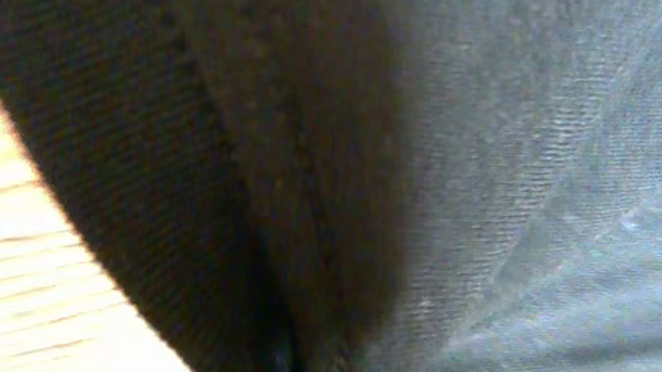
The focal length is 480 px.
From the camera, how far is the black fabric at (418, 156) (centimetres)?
14.1
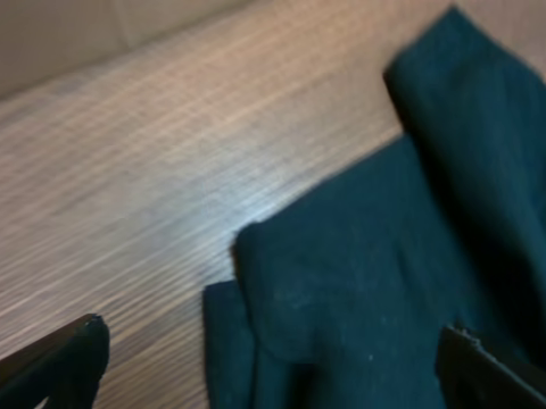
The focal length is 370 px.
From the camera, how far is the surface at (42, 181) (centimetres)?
21.7
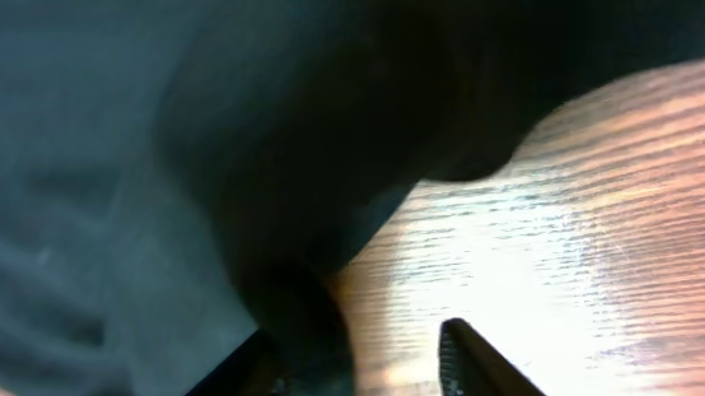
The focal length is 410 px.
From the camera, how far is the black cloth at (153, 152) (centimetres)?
14.4
